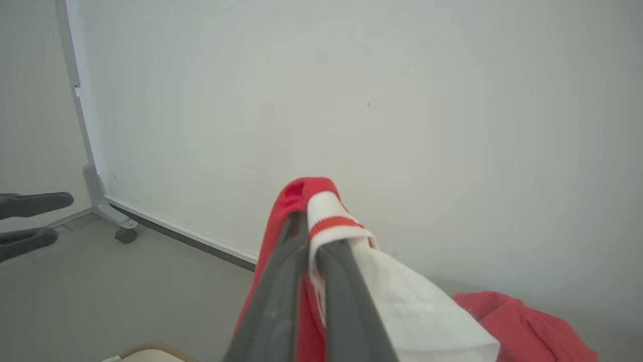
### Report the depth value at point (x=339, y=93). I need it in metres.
0.514 m

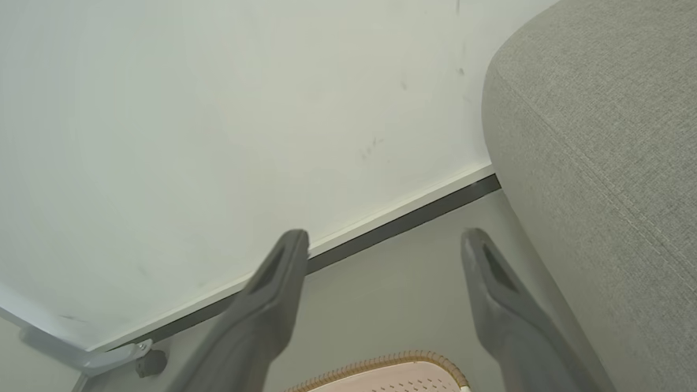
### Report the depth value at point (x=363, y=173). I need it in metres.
0.710 m

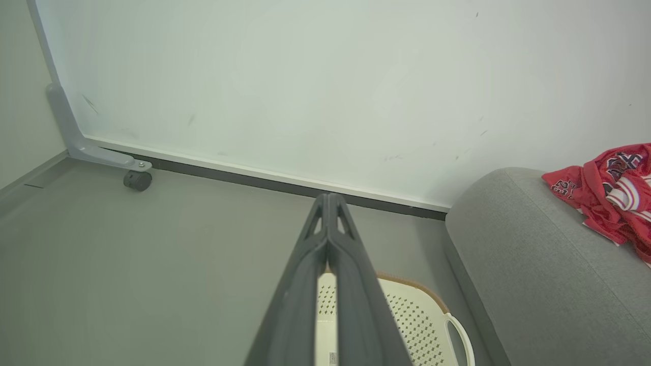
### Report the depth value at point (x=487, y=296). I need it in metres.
0.523 m

